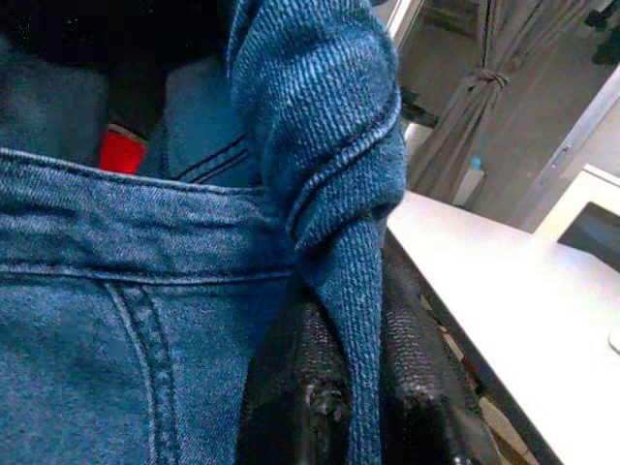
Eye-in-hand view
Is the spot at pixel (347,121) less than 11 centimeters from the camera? Yes
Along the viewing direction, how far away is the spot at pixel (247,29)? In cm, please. Approximately 7.4 centimeters
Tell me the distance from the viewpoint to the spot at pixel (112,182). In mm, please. Approximately 90 millimeters
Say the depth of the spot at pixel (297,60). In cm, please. Approximately 6.9 centimeters
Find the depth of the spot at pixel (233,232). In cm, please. Approximately 10.2 centimeters
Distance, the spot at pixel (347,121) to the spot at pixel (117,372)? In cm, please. Approximately 8.0 centimeters
